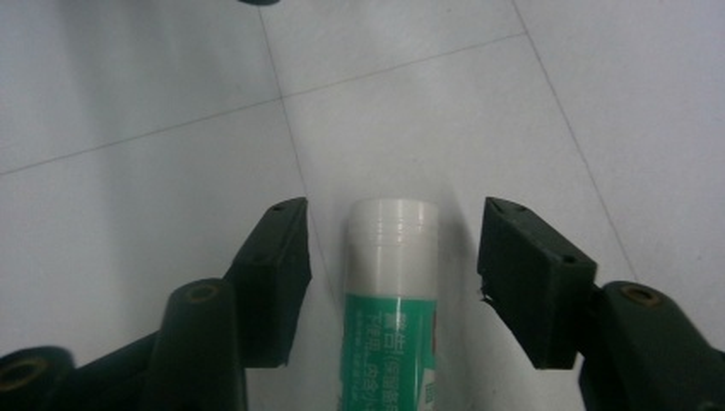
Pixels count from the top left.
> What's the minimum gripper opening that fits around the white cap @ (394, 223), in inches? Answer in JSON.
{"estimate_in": 0.9}
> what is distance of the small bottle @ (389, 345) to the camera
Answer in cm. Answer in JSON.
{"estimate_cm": 8.7}
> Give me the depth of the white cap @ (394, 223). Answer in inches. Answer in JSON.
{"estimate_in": 3.7}
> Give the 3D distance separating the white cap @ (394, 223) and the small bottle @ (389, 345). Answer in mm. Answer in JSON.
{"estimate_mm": 29}
